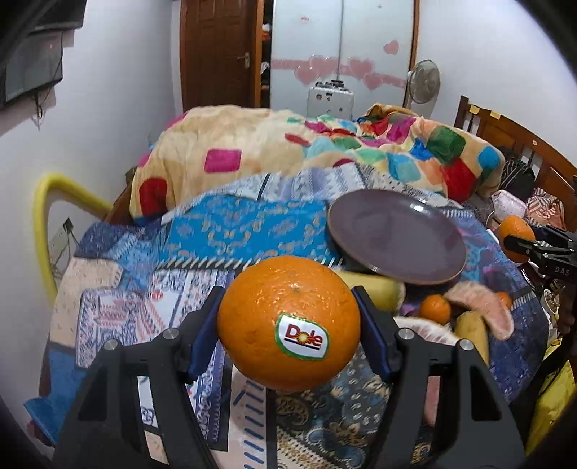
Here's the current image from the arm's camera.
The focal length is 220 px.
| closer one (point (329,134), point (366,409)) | Point (366,409). |
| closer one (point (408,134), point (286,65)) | Point (408,134). |
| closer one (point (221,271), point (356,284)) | Point (356,284). |
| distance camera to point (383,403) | 120 mm. |
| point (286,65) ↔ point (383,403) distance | 2170 mm. |
